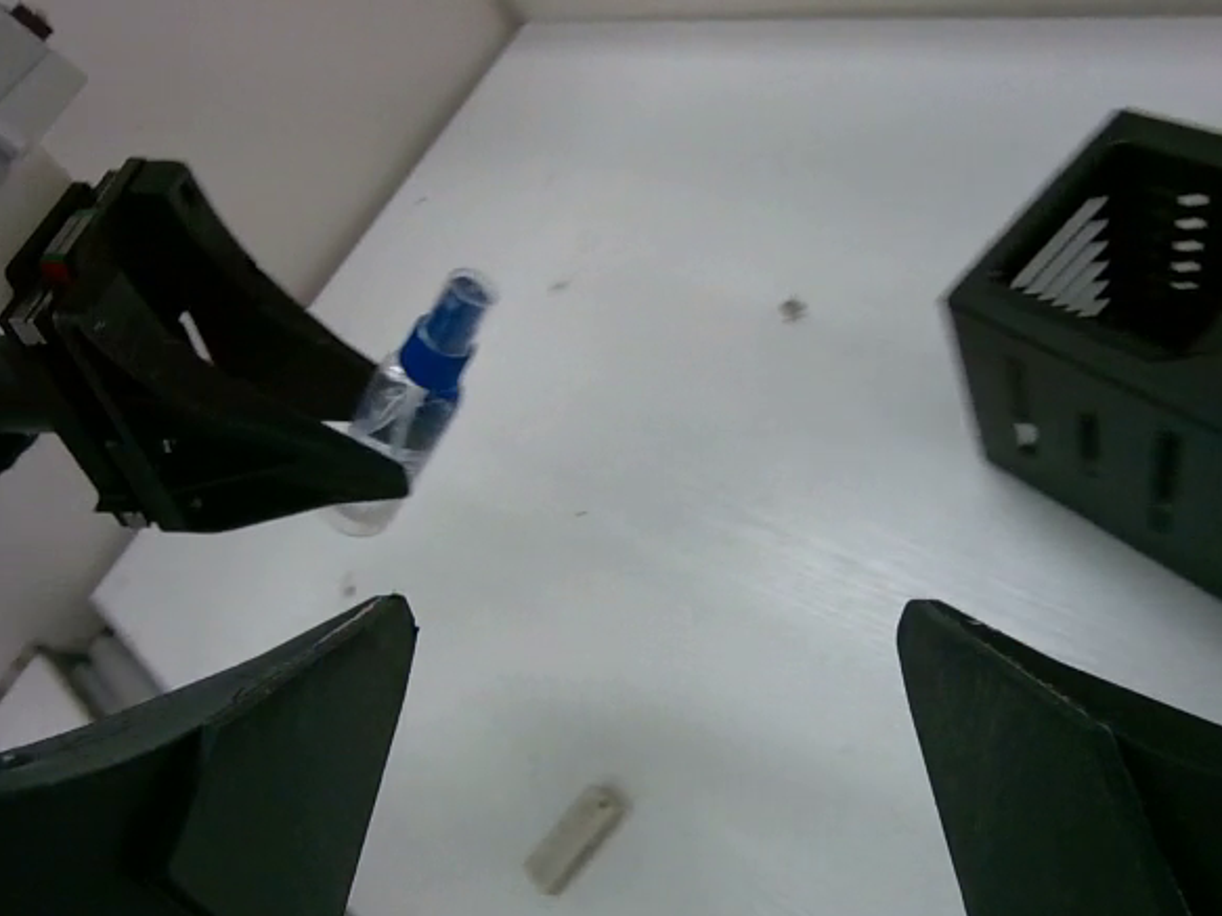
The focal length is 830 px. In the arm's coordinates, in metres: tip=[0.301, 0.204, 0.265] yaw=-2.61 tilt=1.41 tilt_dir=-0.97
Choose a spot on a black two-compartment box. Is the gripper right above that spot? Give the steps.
Black two-compartment box: at (1141, 409)
Spot straight below the gripper: (909, 835)
Gap right in the picture ≈ 0.114 m
Gap up in the picture ≈ 0.109 m
Picture right, in the arm's axes = (cos(yaw), sin(yaw)) = (cos(-2.61), sin(-2.61)) = (-0.862, -0.507)
Picture up, in the arm's axes = (-sin(yaw), cos(yaw)) = (0.507, -0.862)
Move = gap right × picture right + gap up × picture up = 0.114 × (-0.862, -0.507) + 0.109 × (0.507, -0.862) = (-0.043, -0.152) m
New position = tip + move = (0.301, 0.204) + (-0.043, -0.152) = (0.258, 0.052) m
Length of the move = √((-0.043)² + (-0.152)²) = 0.158 m
Lined up (within 0.02 m)? 0.158 ≥ 0.02, so no
